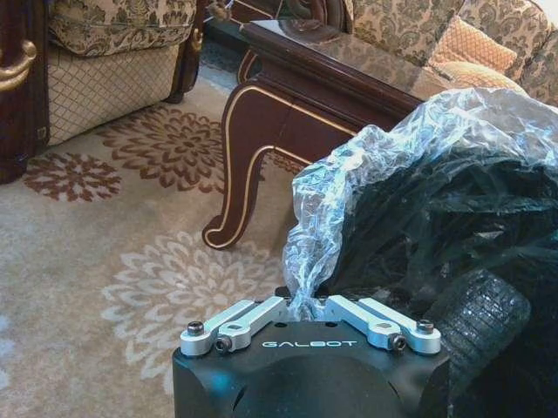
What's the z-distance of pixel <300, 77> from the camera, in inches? It's 23.6 inches away.
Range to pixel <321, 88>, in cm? Close to 60.1 centimetres.
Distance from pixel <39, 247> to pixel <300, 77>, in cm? Roughly 60.0 centimetres in a straight line.
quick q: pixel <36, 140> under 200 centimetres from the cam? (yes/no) yes
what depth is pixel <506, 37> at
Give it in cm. Roughly 195.7 centimetres.
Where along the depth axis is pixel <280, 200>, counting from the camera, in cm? 114.1 centimetres from the camera.
